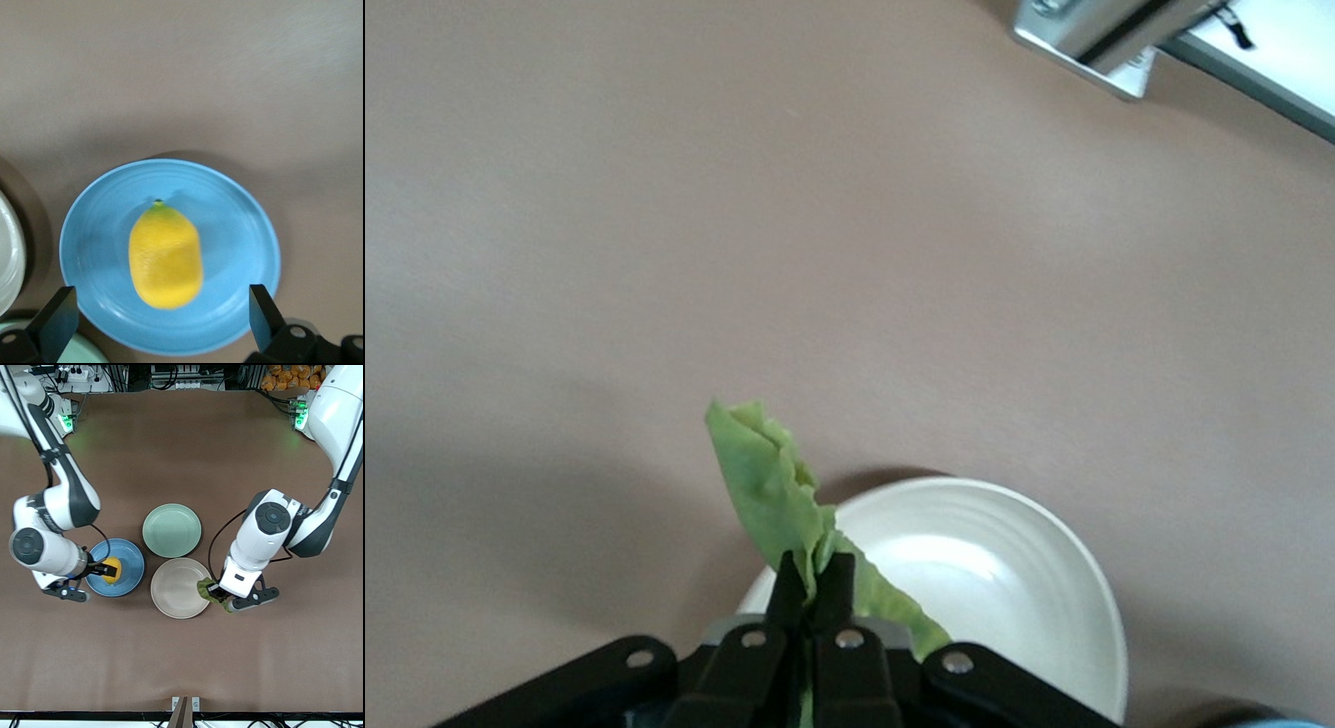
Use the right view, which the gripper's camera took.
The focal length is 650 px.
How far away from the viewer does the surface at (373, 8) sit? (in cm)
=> 26.3 cm
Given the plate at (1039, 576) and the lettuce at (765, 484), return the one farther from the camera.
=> The plate
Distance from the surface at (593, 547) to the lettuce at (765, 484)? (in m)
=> 0.158 m
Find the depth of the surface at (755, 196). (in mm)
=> 299 mm
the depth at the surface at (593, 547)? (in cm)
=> 27.6 cm
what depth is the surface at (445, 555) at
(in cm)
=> 26.2 cm
